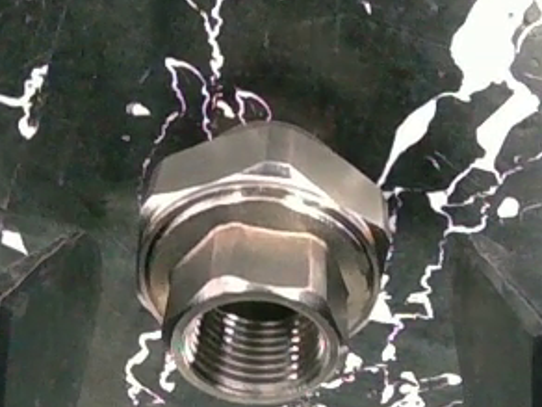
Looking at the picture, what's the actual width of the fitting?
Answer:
Best guess: 38 mm.
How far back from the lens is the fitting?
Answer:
It's about 118 mm away.
